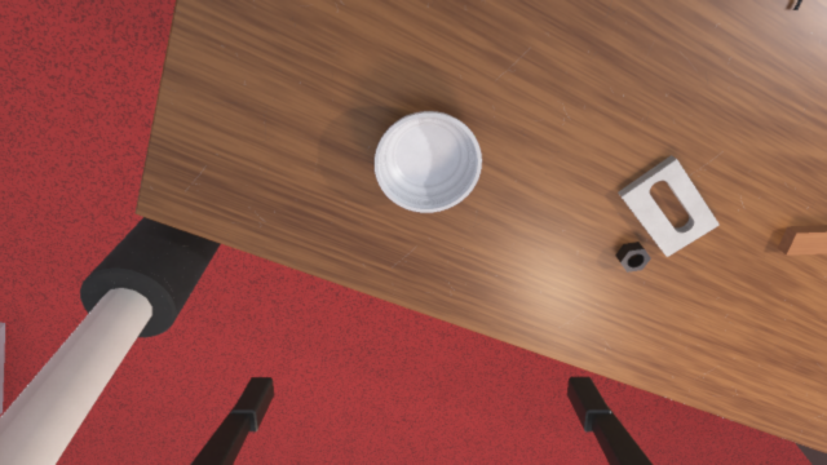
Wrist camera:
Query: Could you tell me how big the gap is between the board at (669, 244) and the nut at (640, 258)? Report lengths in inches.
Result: 0.5
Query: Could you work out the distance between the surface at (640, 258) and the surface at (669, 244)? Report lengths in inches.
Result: 1.2
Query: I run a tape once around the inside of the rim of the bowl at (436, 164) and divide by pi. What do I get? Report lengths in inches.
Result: 3.2
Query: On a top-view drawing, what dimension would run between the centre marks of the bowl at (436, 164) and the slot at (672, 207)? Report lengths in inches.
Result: 9.2
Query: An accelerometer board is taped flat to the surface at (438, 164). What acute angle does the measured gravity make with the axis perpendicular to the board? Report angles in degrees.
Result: 0
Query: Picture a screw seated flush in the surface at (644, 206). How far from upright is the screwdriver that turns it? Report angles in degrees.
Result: 0
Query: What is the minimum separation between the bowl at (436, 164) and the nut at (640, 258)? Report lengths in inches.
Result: 6.9
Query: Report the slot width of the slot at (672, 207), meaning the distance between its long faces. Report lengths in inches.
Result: 0.7
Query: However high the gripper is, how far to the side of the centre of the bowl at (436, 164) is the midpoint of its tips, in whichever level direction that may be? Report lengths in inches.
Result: 1.0
